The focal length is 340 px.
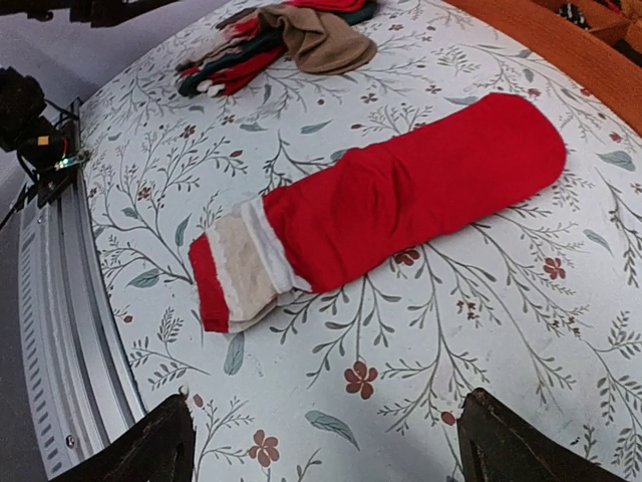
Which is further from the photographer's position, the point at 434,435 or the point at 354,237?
the point at 354,237

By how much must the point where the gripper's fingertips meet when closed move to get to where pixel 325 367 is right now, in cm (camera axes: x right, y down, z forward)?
(0.0, 1.4, 7.5)

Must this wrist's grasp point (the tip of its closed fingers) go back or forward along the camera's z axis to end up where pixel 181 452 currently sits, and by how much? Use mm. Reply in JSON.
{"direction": "back", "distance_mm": 20}

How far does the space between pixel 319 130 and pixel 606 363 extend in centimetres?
25.0

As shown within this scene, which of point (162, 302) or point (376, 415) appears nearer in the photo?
point (376, 415)

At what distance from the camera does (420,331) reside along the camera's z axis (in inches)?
6.51

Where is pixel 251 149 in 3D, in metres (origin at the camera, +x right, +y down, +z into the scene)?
(-0.058, -0.073, 0.268)

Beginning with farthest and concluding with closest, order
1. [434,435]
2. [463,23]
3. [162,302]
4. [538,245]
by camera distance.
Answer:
1. [463,23]
2. [162,302]
3. [538,245]
4. [434,435]

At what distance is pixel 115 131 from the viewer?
36.8 centimetres

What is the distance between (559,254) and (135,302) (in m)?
0.279

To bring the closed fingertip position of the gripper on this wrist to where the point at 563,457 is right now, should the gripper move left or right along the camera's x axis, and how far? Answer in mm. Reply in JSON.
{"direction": "right", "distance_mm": 49}

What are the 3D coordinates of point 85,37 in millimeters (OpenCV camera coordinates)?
(-439, -372, 451)

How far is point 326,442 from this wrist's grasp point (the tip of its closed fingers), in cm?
7.3

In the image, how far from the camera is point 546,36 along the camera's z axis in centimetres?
22.9

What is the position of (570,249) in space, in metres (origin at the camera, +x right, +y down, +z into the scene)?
(0.143, 0.006, 0.162)

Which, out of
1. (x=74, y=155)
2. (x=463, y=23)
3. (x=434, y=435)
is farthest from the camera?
(x=74, y=155)

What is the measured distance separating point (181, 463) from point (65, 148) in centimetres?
46.7

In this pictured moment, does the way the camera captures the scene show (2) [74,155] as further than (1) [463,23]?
Yes

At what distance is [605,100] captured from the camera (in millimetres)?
202

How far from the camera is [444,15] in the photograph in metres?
0.319

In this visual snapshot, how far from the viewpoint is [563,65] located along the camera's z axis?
229 millimetres

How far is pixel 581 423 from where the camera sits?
117 millimetres

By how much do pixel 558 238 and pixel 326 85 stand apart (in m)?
0.228

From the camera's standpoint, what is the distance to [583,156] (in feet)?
0.618

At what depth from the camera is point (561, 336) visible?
14.2cm

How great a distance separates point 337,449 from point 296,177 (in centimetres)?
17.6

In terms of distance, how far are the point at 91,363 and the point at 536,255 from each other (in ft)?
1.006
